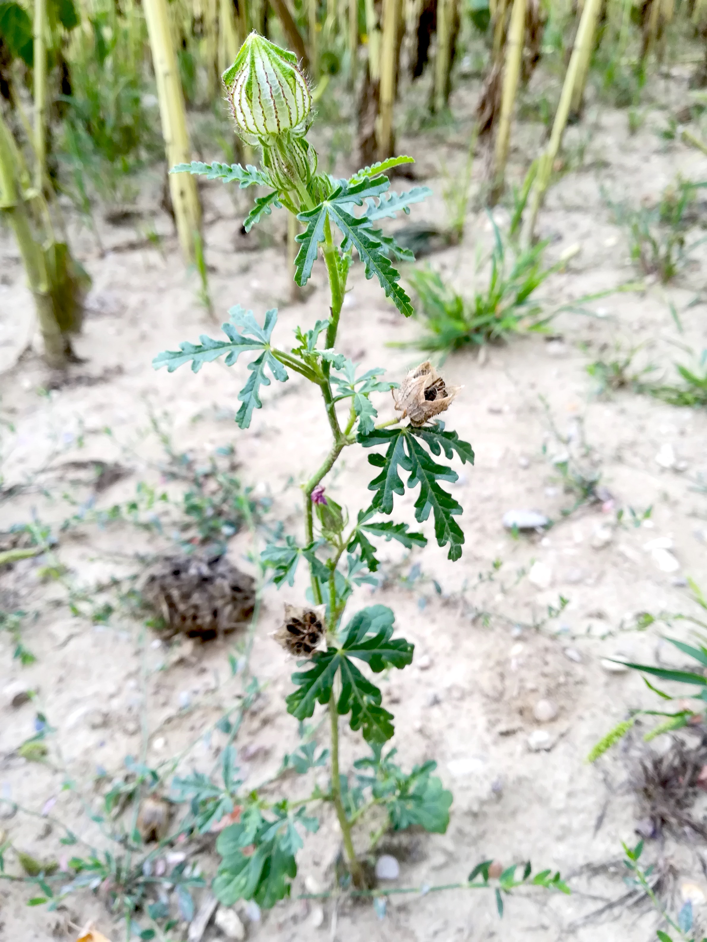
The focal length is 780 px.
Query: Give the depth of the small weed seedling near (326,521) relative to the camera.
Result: Around 26.9 centimetres
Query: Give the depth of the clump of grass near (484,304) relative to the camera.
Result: Around 59.7 centimetres
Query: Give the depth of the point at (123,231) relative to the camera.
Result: Around 81.6 centimetres
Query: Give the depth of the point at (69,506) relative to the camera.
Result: Around 51.5 centimetres
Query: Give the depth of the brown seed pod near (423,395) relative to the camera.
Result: Around 22.6 centimetres
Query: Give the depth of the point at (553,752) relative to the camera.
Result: Around 36.8 centimetres
